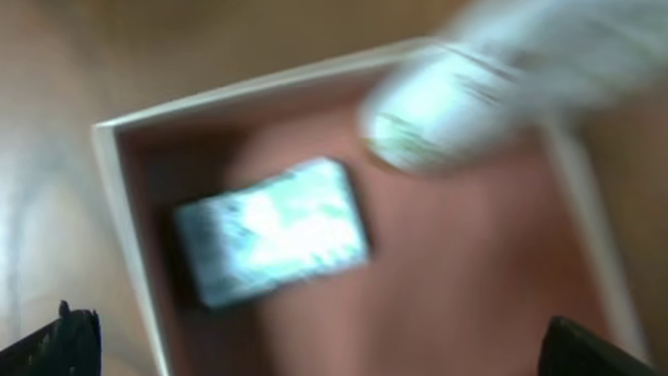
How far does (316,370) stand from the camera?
0.942 ft

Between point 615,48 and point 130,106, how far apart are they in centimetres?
23.4

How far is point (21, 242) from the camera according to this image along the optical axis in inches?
10.25

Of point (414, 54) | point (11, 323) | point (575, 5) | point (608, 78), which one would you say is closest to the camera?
point (575, 5)

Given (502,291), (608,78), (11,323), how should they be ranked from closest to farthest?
1. (608,78)
2. (11,323)
3. (502,291)

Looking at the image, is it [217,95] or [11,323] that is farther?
[11,323]

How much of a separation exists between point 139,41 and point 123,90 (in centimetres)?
2.9

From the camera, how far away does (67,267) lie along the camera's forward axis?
0.26m

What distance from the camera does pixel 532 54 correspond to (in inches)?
5.27

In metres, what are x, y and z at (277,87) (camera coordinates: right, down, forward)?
(-0.023, -0.041, 0.209)

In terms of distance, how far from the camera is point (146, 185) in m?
0.28

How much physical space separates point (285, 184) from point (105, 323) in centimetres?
11.9

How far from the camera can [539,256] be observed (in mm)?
321

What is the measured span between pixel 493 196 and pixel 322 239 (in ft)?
0.39

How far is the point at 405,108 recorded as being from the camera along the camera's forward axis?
0.20m

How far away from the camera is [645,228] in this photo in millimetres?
340

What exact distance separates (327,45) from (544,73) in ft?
0.58

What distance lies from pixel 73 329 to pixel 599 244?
0.22 metres

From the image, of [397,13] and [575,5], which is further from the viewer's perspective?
[397,13]

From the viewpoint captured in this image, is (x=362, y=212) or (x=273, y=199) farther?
(x=362, y=212)

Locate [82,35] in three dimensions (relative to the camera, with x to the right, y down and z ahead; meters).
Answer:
(-0.138, -0.084, 0.274)

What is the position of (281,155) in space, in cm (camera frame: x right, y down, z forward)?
(-3.0, -1.9, 29.2)

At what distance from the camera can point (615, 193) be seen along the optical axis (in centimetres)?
33.7
